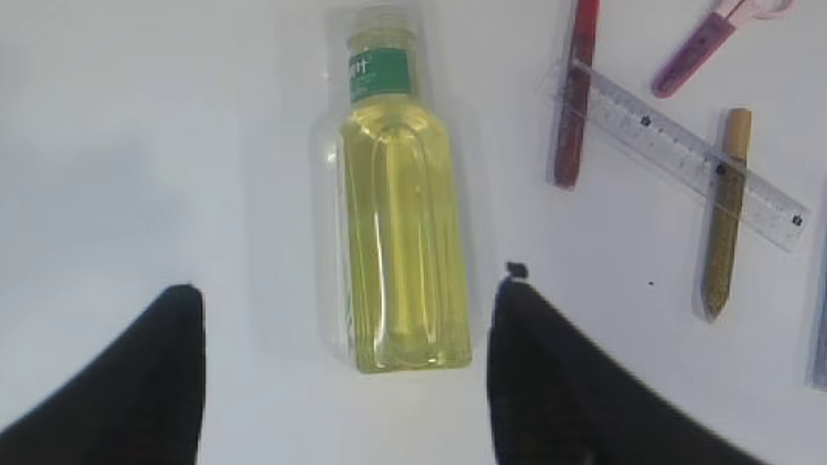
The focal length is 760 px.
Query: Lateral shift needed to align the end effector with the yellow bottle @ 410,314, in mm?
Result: 34 mm to the right
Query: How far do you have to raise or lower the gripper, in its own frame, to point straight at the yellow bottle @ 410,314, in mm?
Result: 144 mm down
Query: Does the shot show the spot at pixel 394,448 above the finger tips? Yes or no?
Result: No
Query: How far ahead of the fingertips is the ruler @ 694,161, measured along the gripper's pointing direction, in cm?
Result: 32.3 cm
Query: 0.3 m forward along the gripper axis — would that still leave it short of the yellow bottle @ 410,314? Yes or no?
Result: No
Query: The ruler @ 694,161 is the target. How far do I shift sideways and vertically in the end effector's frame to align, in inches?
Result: 8.3 in to the right; 4.2 in down
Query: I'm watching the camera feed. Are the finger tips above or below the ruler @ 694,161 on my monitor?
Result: Below
